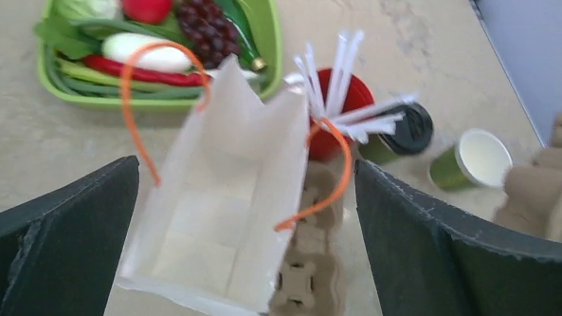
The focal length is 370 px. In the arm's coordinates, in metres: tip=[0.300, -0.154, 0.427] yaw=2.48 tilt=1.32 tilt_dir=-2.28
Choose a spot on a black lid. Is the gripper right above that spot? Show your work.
Black lid: at (412, 137)
Spot straight below the gripper: (199, 256)
Offset right in the image ≈ 0.290 m
Offset up in the image ≈ 0.157 m
Image right, in the arm's axes = (cos(yaw), sin(yaw)) = (cos(2.48), sin(2.48)) = (-0.789, 0.614)
Image up, in the arm's axes = (-sin(yaw), cos(yaw)) = (-0.614, -0.789)
Move = offset right × image right + offset up × image up = 0.290 × (-0.789, 0.614) + 0.157 × (-0.614, -0.789) = (-0.325, 0.054) m
New position = tip + move = (0.300, -0.154) + (-0.325, 0.054) = (-0.025, -0.100) m
Distance to move = √((-0.325)² + 0.054²) = 0.329 m
Lined up (within 0.02 m)? 0.329 ≥ 0.02, so no
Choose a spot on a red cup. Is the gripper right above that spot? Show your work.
Red cup: at (323, 148)
Spot straight below the gripper: (199, 256)
Offset right in the image ≈ 0.156 m
Offset up in the image ≈ 0.135 m
Image right, in the arm's axes = (cos(yaw), sin(yaw)) = (cos(2.48), sin(2.48)) = (-0.789, 0.614)
Image up, in the arm's axes = (-sin(yaw), cos(yaw)) = (-0.614, -0.789)
Move = offset right × image right + offset up × image up = 0.156 × (-0.789, 0.614) + 0.135 × (-0.614, -0.789) = (-0.206, -0.011) m
New position = tip + move = (0.300, -0.154) + (-0.206, -0.011) = (0.094, -0.165) m
Distance to move = √((-0.206)² + (-0.011)²) = 0.206 m
Lined up (within 0.02 m)? 0.206 ≥ 0.02, so no
